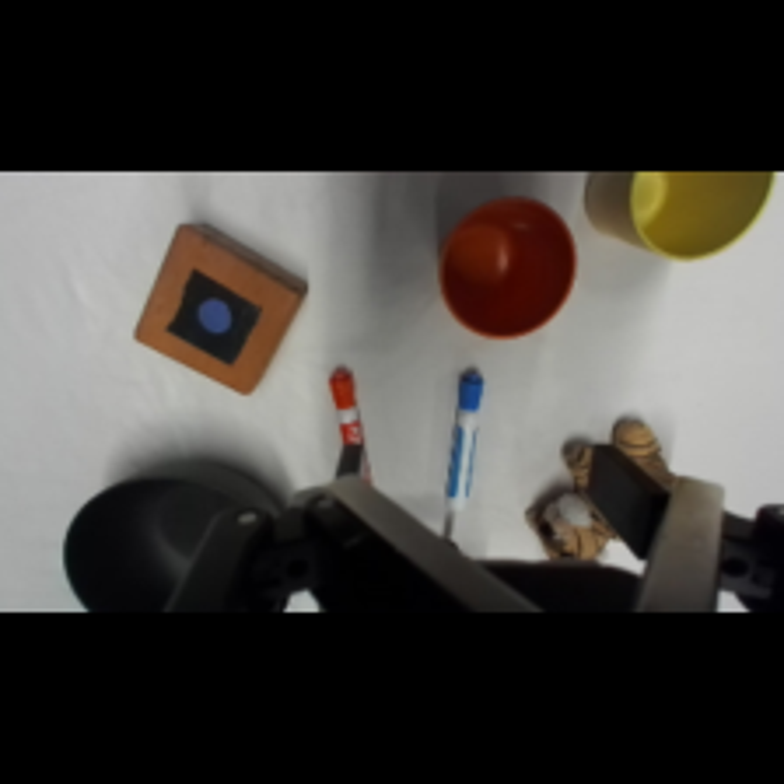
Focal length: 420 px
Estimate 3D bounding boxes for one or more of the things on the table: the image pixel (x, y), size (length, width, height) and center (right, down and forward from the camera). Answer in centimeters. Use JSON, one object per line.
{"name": "red cup", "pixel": [509, 267], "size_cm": [8.2, 7.0, 7.0], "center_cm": [7.4, -8.4, 29.0]}
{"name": "blue marker", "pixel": [470, 390], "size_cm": [14.8, 2.1, 1.6], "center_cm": [6.1, 5.4, 36.7]}

